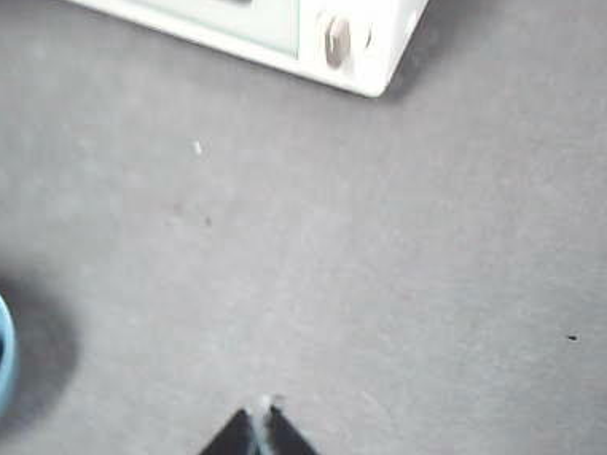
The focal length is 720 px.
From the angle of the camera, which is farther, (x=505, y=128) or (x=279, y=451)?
(x=505, y=128)

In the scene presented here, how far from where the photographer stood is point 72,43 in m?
0.579

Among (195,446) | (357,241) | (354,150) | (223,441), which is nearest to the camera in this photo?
(223,441)

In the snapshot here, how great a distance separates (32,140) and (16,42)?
100mm

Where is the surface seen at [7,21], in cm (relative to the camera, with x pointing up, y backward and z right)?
(16.7, -58.9, -24.1)

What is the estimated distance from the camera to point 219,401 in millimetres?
437

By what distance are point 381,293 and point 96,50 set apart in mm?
301

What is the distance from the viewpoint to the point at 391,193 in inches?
20.34

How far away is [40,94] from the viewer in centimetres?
55.3

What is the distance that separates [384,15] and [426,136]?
0.113 metres

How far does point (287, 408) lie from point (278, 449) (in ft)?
1.102

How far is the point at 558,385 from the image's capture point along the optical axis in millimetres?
448

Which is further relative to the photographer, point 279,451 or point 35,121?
point 35,121

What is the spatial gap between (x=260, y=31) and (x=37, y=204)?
200mm

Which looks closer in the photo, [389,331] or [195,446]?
[195,446]

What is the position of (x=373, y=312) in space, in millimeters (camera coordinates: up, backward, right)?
(-56, -470, 46)

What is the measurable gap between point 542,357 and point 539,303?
0.123ft

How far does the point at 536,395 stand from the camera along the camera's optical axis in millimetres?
445

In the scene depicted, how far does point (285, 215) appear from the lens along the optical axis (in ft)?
1.658

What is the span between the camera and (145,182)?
51.6 cm

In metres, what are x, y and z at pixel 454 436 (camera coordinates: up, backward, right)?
(-0.127, -0.431, 0.091)

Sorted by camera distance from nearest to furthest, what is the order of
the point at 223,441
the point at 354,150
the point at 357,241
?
the point at 223,441
the point at 357,241
the point at 354,150

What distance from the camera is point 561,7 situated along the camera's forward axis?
24.05 inches
